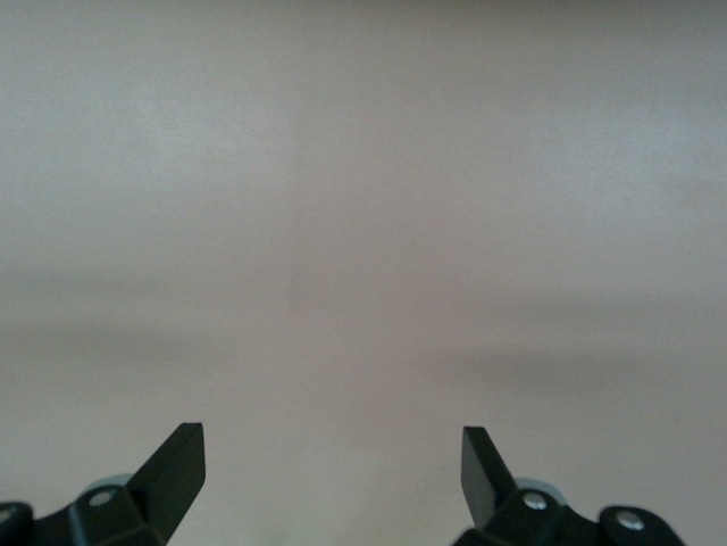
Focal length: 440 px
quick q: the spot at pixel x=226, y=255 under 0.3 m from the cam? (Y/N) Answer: N
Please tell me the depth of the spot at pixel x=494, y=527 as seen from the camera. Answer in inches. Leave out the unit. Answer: 3.7
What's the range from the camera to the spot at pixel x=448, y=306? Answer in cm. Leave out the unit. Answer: 57.9
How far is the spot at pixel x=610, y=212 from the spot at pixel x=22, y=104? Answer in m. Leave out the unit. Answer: 0.755
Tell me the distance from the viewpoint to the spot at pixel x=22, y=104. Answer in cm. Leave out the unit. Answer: 54.9
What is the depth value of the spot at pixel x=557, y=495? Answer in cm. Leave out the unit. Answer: 62.4
